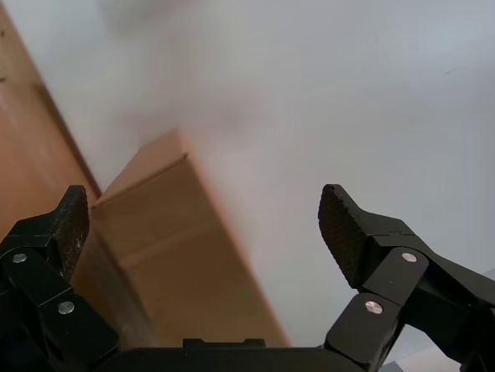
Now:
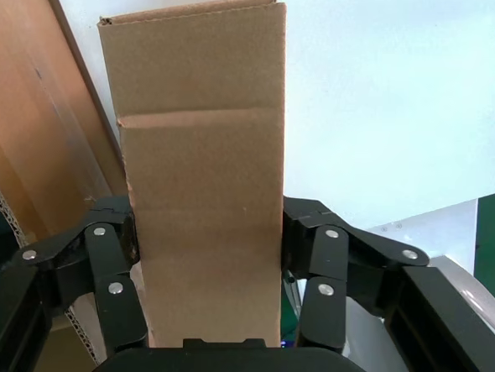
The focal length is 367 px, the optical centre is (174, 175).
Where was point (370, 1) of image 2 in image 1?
[333, 125]
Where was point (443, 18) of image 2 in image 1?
[397, 129]
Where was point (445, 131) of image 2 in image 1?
[430, 216]
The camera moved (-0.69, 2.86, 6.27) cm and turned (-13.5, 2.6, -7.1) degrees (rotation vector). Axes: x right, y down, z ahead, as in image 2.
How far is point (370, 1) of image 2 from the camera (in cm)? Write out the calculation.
In image 1: (333, 125)
Lens distortion: small
Without the rotation = (333, 125) rotated by (13.5, -2.6, 7.1) degrees = (332, 55)
Parallax in y = 55 - 1 = 54 px
Pixels from centre = 55 - 175 = -120 px
Depth = (focal length * move down - pixels from centre * move ahead) / parallax = (367 * 2.86 - (-120) * 6.27) / 54 = (1049.62 - (-752.4)) / 54 = 1802.02 / 54 = 33.4 cm
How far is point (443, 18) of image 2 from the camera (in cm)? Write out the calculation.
In image 1: (397, 129)
Lens distortion: small
Without the rotation = (397, 129) rotated by (13.5, -2.6, 7.1) degrees = (395, 68)
Parallax in y = 68 - 18 = 50 px
Pixels from centre = 68 - 175 = -107 px
Depth = (focal length * move down - pixels from centre * move ahead) / parallax = (367 * 2.86 - (-107) * 6.27) / 50 = (1049.62 - (-670.89)) / 50 = 1720.51 / 50 = 34.4 cm
